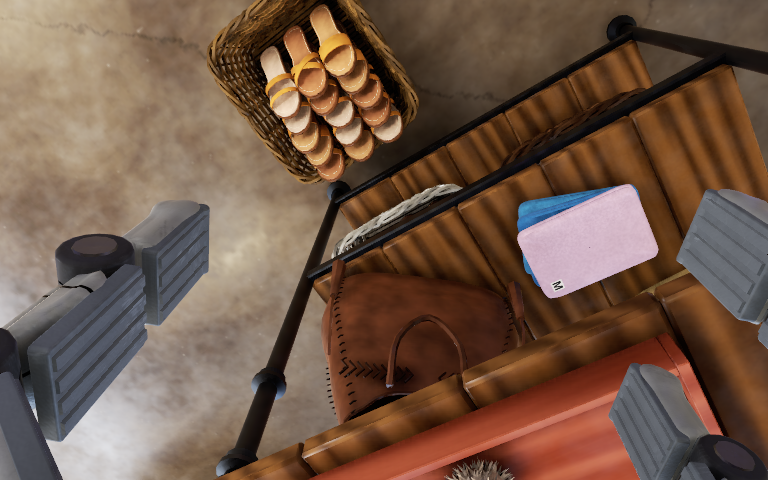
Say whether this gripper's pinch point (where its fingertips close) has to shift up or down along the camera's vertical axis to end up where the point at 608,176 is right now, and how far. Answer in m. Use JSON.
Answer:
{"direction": "up", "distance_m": 0.122}

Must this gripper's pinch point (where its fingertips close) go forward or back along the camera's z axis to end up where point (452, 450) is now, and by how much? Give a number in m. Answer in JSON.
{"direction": "forward", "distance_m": 0.341}

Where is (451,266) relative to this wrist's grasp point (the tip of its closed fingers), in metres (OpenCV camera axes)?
(0.118, 0.041, 0.889)

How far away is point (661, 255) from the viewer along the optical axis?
1002 mm

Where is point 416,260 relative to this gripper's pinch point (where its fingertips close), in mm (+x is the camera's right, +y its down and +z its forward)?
(50, 29, 888)

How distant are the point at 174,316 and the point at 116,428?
2.004ft

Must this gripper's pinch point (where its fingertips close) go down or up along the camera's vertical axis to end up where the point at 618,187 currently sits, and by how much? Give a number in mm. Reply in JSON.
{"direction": "up", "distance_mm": 98}

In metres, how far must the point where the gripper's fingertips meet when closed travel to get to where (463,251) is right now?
0.885

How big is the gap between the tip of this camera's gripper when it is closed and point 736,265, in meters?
0.071

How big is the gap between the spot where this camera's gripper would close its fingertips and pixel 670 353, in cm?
38.1

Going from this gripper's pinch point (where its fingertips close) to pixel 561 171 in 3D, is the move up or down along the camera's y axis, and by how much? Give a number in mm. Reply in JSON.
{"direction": "up", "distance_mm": 131}

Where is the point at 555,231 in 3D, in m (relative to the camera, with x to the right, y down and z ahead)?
(0.291, -0.014, 0.908)

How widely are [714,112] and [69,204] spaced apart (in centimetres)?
170.1

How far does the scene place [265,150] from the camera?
5.060 feet

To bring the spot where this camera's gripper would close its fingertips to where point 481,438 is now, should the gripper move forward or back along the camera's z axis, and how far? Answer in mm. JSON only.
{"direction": "forward", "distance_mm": 334}

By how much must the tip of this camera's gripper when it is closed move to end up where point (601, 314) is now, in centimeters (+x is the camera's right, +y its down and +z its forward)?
(18.3, 5.6, 33.5)

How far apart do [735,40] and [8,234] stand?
85.45 inches

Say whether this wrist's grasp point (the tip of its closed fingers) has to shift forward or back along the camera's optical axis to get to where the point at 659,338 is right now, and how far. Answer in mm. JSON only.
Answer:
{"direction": "forward", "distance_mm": 316}

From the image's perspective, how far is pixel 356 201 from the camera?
4.705 feet

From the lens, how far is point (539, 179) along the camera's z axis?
95.1 cm
